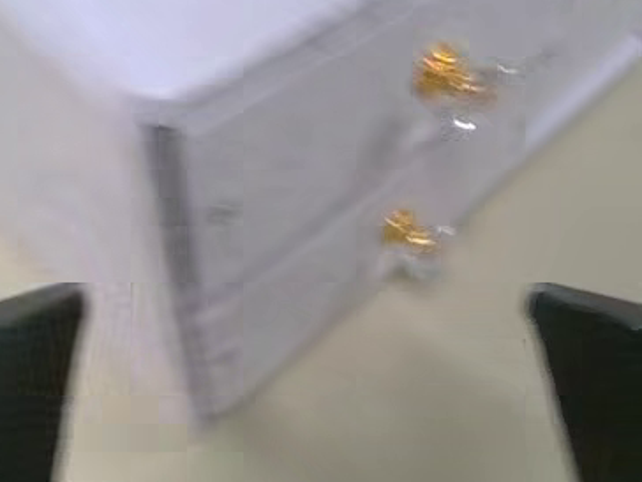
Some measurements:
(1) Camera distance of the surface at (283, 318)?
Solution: The depth is 0.188 metres.
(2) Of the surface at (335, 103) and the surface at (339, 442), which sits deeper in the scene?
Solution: The surface at (339, 442), by depth.
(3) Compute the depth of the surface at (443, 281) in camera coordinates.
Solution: Its depth is about 0.244 metres.
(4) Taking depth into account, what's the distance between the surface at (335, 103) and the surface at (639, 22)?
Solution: It comes to 0.221 metres.
